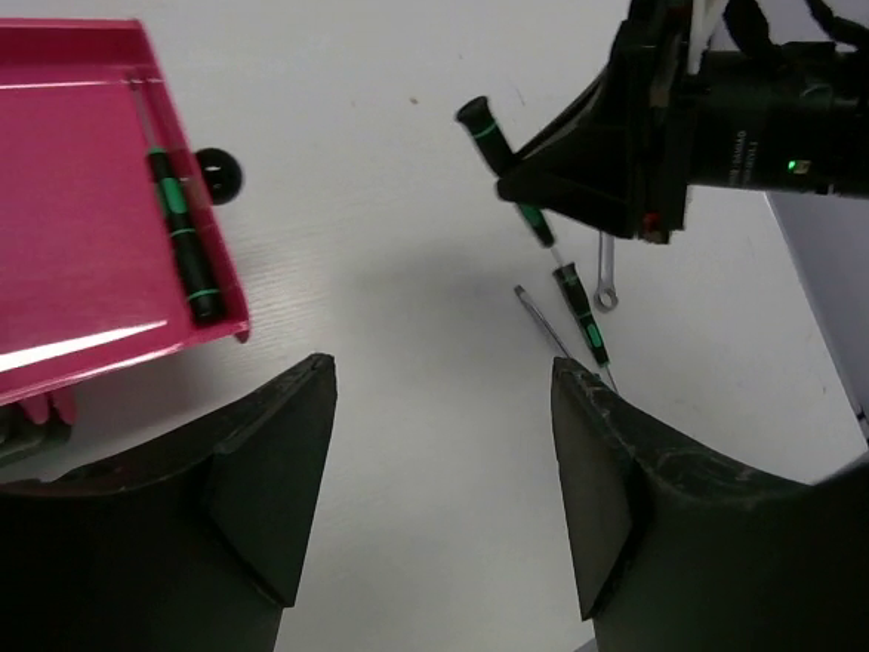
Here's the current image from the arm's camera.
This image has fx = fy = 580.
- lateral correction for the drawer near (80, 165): Left.
